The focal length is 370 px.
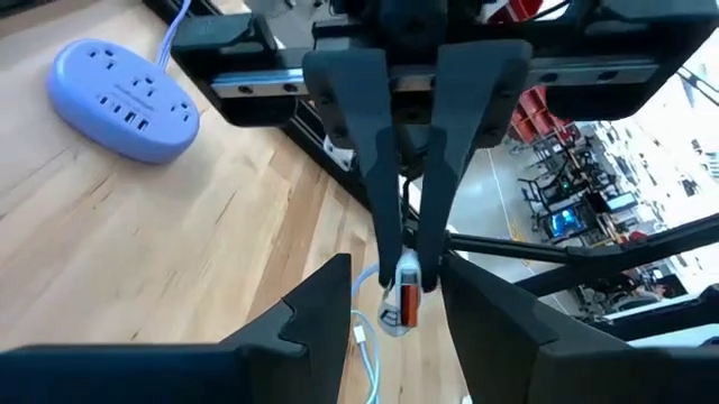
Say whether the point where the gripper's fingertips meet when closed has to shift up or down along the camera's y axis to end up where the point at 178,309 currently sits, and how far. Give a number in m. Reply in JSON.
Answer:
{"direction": "down", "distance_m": 0.060}

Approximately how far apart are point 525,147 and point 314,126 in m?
5.44

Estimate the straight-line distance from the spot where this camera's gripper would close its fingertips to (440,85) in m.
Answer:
0.06

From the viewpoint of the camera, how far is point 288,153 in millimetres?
462

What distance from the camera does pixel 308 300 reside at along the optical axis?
73mm

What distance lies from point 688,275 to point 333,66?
184.00 inches

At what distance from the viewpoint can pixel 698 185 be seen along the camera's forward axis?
3613 mm

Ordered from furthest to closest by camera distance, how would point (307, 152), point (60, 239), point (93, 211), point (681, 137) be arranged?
point (681, 137) → point (307, 152) → point (93, 211) → point (60, 239)

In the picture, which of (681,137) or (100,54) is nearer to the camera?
(100,54)

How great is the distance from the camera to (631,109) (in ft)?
0.48

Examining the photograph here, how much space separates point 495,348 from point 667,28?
123mm

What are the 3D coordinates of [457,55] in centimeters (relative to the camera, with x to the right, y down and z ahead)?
(3.2, -4.9, 11.9)

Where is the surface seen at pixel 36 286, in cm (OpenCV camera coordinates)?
(-19.5, 4.9, 21.6)

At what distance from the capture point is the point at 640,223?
4.00 meters

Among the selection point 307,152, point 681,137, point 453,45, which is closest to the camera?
point 453,45

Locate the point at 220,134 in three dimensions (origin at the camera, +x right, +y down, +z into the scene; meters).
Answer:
(-0.150, -0.076, 0.386)

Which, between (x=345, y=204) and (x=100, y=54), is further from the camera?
(x=345, y=204)

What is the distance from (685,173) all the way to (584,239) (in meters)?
1.28

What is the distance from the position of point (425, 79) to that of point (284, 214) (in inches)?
11.91

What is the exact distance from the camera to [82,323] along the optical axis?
22.4 centimetres

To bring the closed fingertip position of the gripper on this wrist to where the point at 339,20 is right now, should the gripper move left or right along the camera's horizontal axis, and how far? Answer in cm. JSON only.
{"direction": "left", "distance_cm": 1.9}

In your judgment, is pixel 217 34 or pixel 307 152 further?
pixel 307 152

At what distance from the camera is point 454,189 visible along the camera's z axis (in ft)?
0.40

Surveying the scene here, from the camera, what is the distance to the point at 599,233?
4.47m

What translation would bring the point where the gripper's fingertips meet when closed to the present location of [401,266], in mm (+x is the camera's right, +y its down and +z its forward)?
(2, 0, 3)

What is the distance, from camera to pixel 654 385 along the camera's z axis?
0.126 feet

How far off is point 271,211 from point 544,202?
5320 mm
